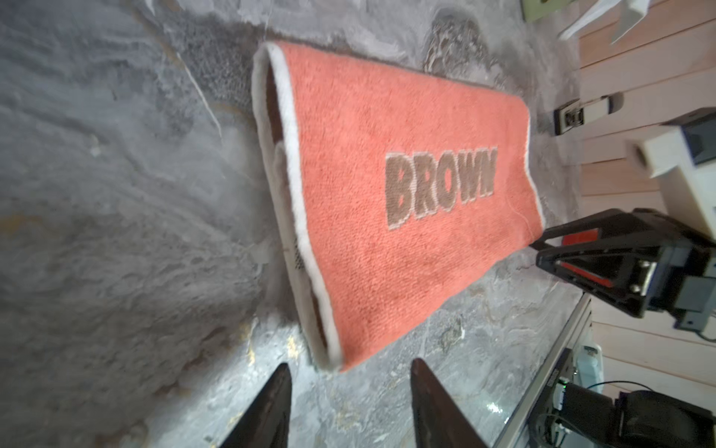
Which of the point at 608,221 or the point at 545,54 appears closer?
the point at 608,221

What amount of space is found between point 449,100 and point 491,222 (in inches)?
3.87

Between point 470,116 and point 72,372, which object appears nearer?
point 72,372

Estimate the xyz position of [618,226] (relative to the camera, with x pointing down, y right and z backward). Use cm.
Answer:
(-0.4, 25.7, -24.1)

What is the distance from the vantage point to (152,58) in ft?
0.29

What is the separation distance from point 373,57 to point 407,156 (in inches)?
2.44

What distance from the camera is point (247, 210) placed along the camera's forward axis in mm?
111

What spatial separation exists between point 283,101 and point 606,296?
303mm

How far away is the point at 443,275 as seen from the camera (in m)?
0.16

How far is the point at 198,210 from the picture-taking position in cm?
9.9

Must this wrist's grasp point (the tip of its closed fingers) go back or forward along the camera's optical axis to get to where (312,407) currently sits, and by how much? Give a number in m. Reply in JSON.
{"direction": "forward", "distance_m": 0.039}

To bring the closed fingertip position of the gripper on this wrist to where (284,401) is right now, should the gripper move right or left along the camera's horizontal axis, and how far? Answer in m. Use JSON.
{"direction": "left", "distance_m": 0.021}

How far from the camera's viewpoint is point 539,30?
337 millimetres

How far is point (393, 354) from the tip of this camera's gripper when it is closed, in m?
0.09

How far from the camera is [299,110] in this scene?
103 mm

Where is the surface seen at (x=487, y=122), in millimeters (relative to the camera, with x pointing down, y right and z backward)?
(-84, 114, -209)

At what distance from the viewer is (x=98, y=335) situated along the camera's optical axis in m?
0.08

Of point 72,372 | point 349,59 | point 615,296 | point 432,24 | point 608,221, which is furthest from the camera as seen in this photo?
point 608,221

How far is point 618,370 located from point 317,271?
849 millimetres

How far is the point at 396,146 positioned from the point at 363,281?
74 millimetres

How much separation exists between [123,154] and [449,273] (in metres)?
0.17

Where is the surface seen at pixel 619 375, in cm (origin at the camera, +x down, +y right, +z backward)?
(31.5, 63.0, -58.4)

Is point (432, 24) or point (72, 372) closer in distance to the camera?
point (72, 372)

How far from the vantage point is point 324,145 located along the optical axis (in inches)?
4.42

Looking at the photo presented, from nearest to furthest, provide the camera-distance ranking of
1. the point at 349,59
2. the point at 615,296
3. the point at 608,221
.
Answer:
1. the point at 349,59
2. the point at 615,296
3. the point at 608,221

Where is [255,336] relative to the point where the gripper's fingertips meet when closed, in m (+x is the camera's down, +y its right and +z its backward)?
(-0.006, -0.042, -0.020)

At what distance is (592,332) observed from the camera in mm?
608
